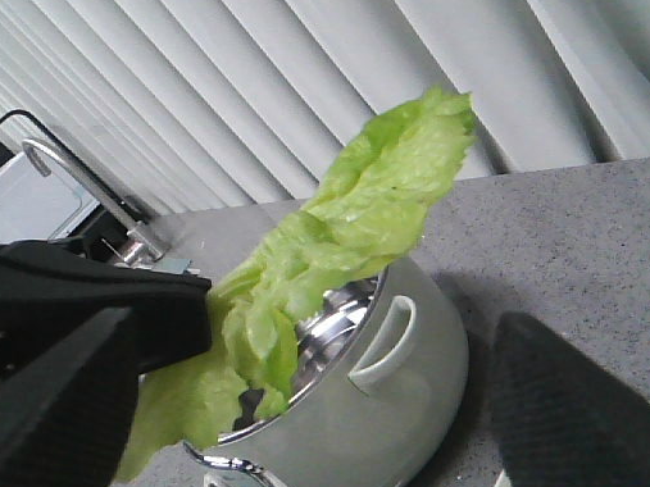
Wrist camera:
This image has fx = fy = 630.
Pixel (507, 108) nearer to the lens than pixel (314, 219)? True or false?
False

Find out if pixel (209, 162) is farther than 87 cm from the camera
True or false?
True

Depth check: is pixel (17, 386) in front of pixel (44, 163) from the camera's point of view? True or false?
True

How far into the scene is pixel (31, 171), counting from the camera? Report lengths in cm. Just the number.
164.3

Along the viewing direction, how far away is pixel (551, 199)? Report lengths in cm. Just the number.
66.4

